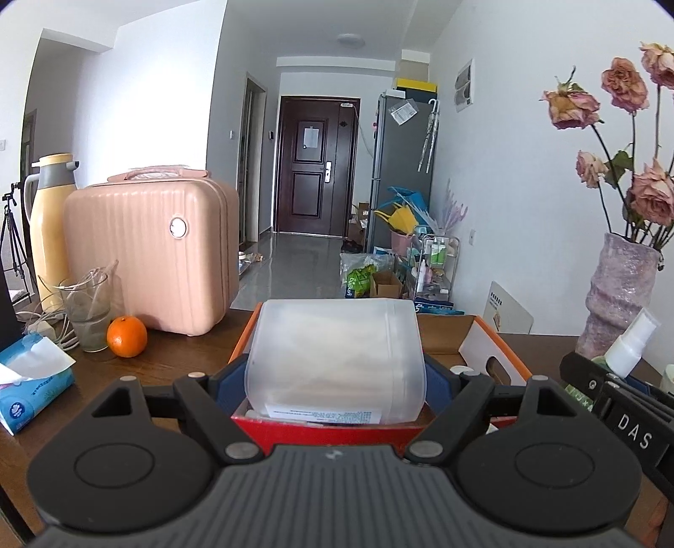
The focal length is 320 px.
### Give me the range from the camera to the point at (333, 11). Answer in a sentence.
The distance from the camera to the point at (333, 11) comes out to 225.1 cm.

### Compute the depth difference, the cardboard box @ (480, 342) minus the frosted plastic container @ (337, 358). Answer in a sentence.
From the viewpoint, the cardboard box @ (480, 342) is farther than the frosted plastic container @ (337, 358) by approximately 28.3 cm.

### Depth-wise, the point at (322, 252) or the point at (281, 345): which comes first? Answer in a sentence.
Checking the point at (322, 252) against the point at (281, 345), the one with less depth is the point at (281, 345).

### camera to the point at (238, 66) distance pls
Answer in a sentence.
From the lens, the point at (238, 66) is about 253.3 cm away.

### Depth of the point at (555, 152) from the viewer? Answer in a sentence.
Relative to the camera, the point at (555, 152) sits at a depth of 86.4 cm.

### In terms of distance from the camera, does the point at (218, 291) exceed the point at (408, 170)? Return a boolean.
false

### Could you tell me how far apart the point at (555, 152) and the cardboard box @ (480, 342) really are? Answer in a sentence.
Going straight from the point at (555, 152) to the cardboard box @ (480, 342) covers 92.2 cm.

